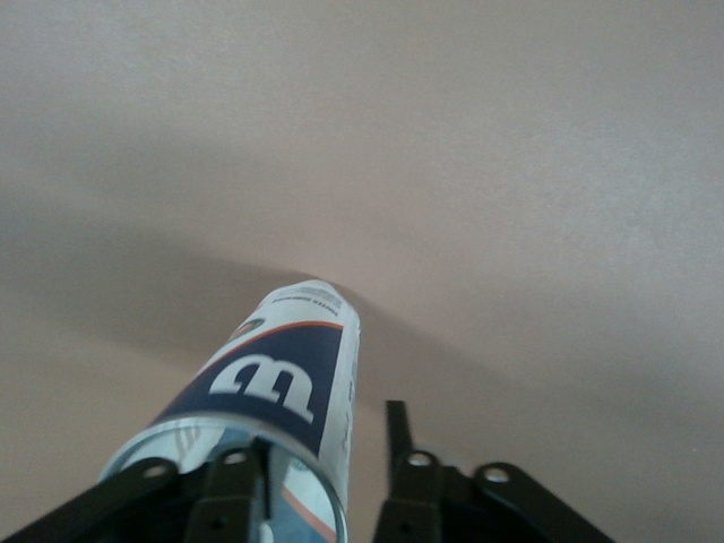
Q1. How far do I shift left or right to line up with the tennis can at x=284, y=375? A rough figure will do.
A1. 2 centimetres to the left to line up with the tennis can at x=284, y=375.

